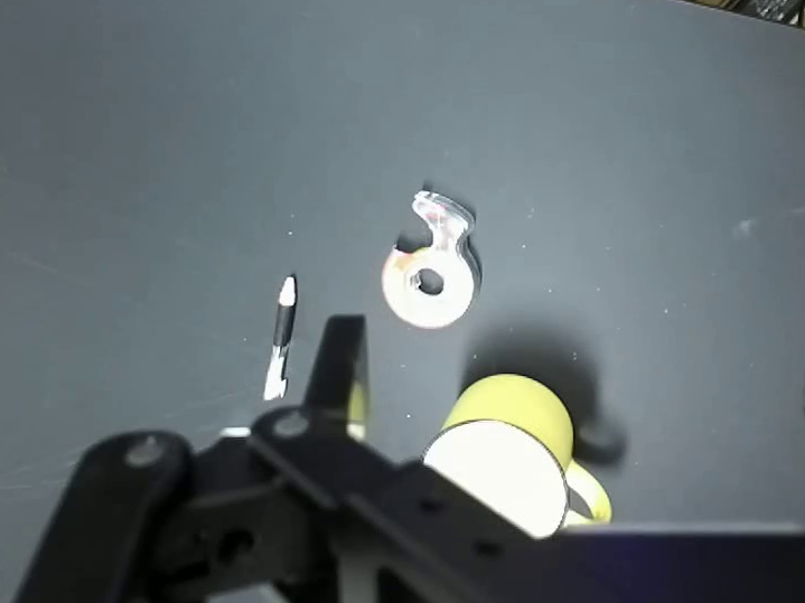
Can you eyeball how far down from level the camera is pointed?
roughly 64°
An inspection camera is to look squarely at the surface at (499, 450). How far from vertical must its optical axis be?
roughly 6°
